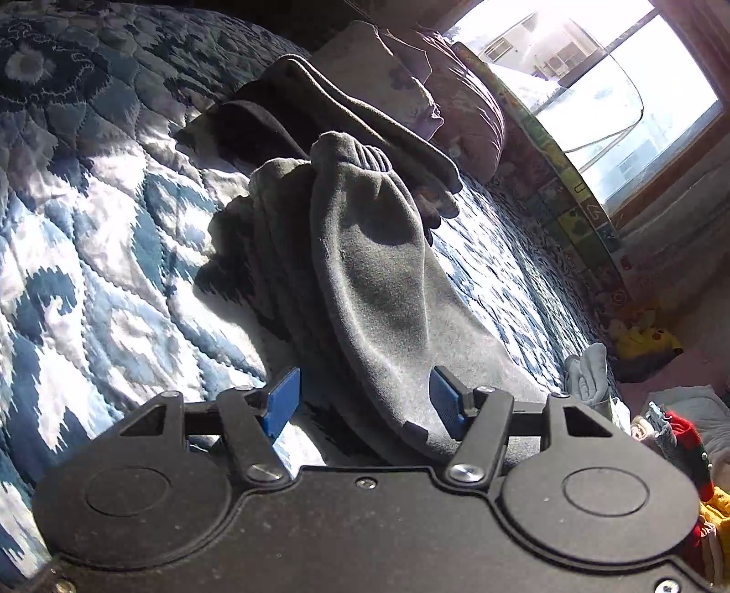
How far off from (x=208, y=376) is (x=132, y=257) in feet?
0.215

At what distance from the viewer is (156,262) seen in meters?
0.137

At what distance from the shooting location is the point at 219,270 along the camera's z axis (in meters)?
0.162

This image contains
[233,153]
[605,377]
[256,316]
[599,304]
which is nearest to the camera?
[256,316]

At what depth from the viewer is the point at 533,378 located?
1.341 ft

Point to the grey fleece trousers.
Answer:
[379, 283]

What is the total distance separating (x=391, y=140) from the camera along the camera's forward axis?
319 millimetres

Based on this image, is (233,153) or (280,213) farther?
(233,153)

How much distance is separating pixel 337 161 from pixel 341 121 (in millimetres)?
120

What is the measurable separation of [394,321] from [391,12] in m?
1.972

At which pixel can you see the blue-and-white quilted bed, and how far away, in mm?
(91, 255), 112 mm

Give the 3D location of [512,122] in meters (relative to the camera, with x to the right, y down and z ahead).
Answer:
(0.733, -0.866, 1.445)

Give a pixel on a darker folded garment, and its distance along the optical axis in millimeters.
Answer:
(346, 123), 280 millimeters

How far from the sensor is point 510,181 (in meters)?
1.611

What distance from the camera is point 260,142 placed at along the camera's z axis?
0.232 meters

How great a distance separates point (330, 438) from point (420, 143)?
0.301m

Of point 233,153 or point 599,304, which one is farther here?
point 599,304

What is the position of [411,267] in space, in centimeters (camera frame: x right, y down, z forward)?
(2.6, -1.6, 19.7)

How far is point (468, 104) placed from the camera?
3.374 ft

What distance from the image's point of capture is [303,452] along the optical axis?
5.40 inches
